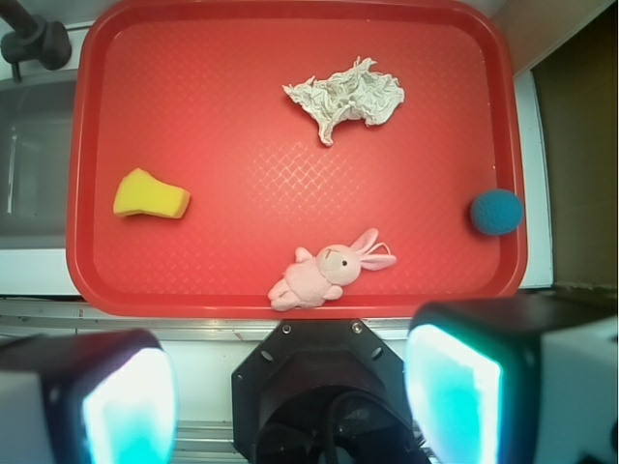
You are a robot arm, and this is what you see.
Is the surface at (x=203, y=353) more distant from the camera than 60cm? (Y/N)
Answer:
N.
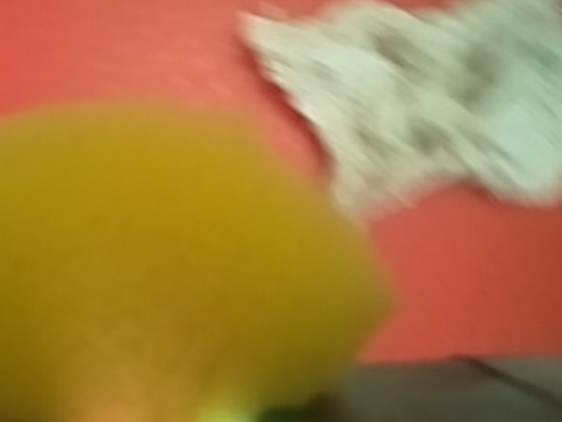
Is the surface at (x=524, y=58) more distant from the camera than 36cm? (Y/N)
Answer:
N.
